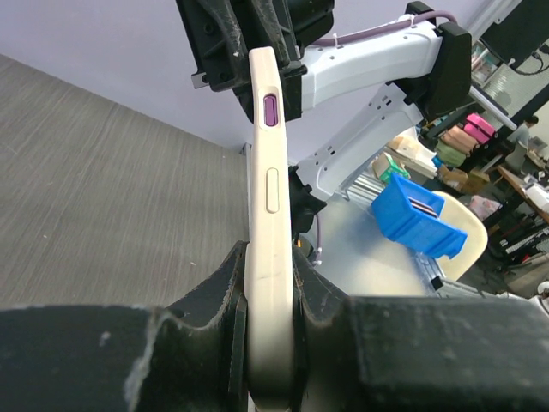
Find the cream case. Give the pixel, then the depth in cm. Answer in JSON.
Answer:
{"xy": [270, 197], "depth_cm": 10.2}

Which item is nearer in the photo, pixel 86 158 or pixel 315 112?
pixel 86 158

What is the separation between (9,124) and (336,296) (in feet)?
2.020

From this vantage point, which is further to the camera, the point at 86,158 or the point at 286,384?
the point at 86,158

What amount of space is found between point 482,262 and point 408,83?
3617 mm

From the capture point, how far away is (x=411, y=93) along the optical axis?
44.3cm

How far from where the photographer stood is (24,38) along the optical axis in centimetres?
63.0

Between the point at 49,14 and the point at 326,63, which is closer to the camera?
the point at 326,63

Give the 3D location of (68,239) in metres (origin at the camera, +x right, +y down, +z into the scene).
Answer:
(-0.267, 0.040, 0.431)

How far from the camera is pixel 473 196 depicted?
3318 millimetres

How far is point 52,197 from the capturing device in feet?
1.511

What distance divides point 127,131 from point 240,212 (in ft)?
0.872

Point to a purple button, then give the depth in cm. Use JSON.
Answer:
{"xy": [269, 109], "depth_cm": 12.9}

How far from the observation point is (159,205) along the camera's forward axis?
0.553 metres

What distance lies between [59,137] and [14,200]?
0.155 meters

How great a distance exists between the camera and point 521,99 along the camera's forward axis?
411.4 cm

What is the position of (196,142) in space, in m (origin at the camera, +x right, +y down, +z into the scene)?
(-0.173, -0.145, 0.742)

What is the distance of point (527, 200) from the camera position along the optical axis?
2.494 metres

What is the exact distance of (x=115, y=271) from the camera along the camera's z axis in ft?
1.423
